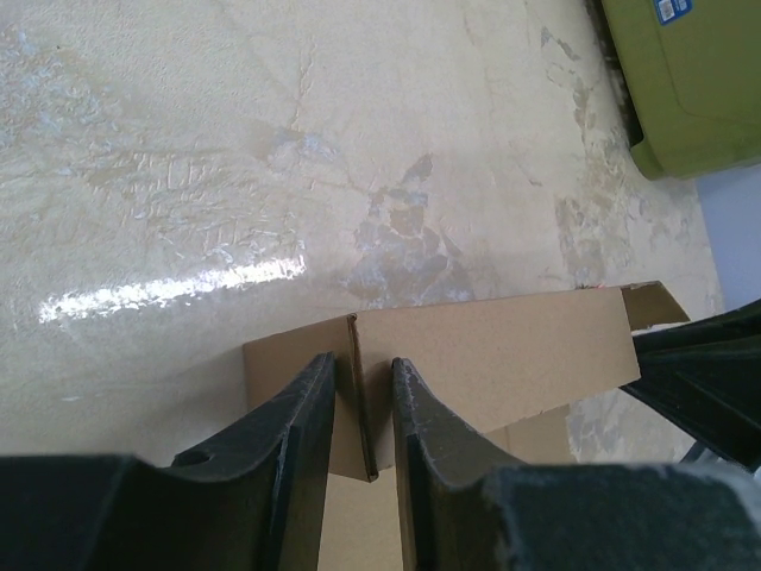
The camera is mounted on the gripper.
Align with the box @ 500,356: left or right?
Right, judging by the image.
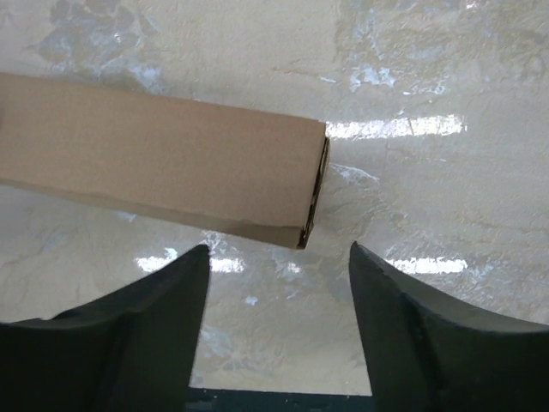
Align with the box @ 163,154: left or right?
Left, judging by the image.
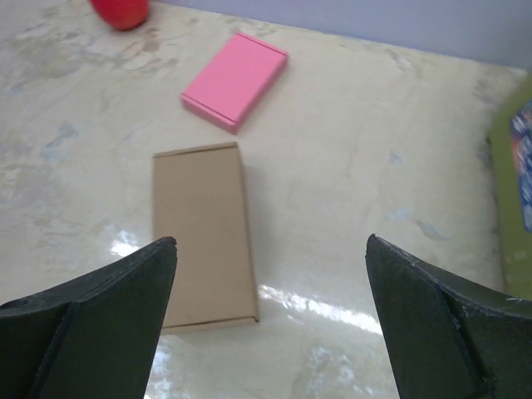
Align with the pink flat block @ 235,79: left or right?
Left, judging by the image.
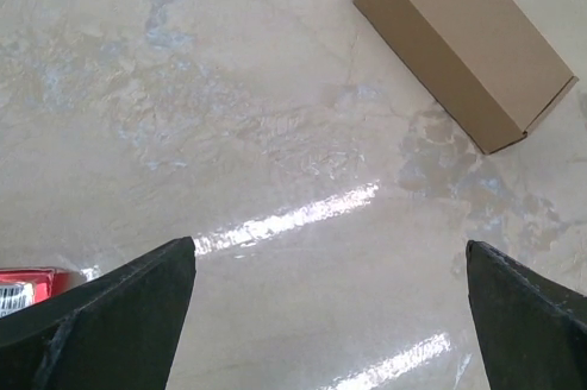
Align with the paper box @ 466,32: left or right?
Right, judging by the image.
